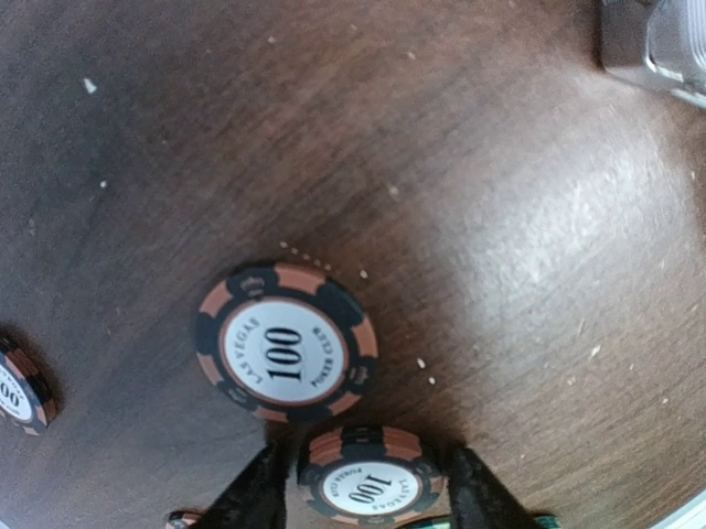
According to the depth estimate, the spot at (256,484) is 0.073 metres from the camera.
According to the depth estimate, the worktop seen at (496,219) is 0.067 metres from the camera.
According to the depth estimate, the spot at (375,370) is 0.080 metres from the camera.
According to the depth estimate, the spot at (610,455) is 0.097 metres from the camera.
